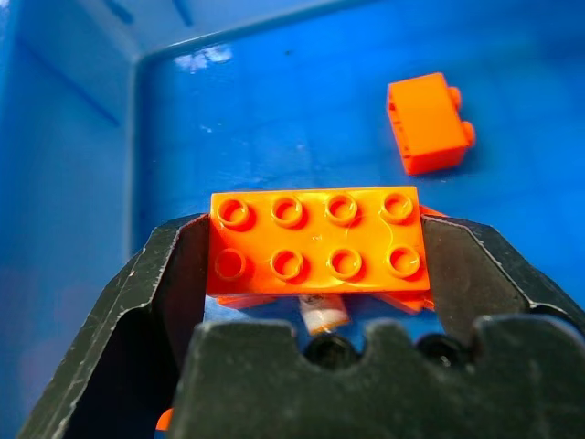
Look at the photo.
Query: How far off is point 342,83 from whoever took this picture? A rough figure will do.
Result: Close to 17 cm.
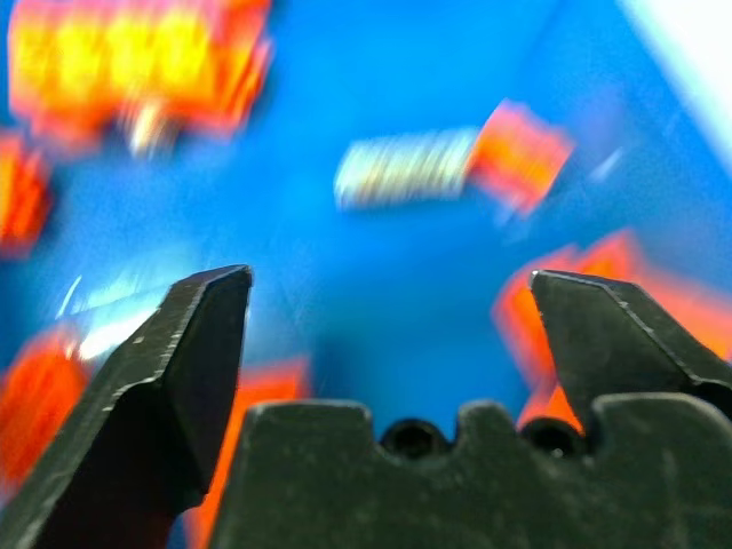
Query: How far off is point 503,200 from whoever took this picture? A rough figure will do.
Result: Close to 15 cm.
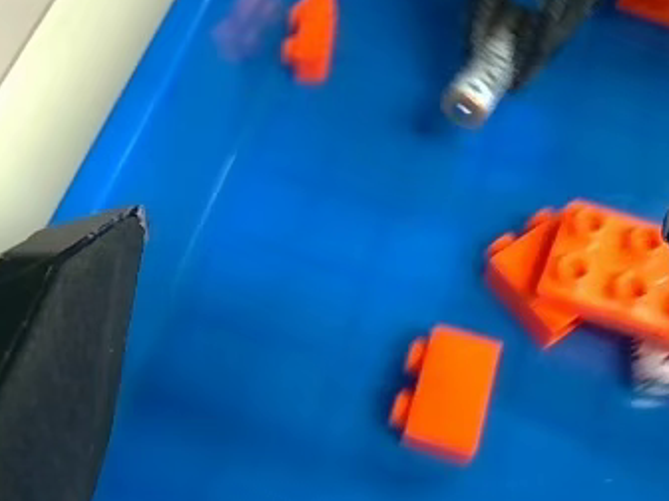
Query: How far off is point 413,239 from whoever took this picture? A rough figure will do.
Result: Close to 23 cm.
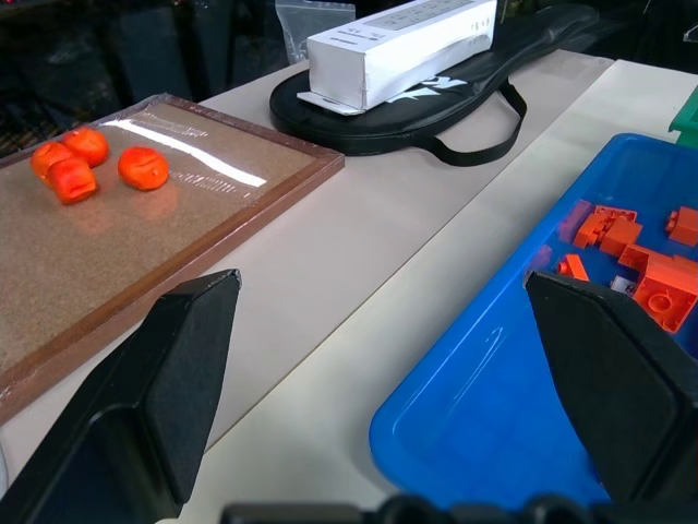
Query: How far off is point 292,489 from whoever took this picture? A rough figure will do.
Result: Close to 21 cm.
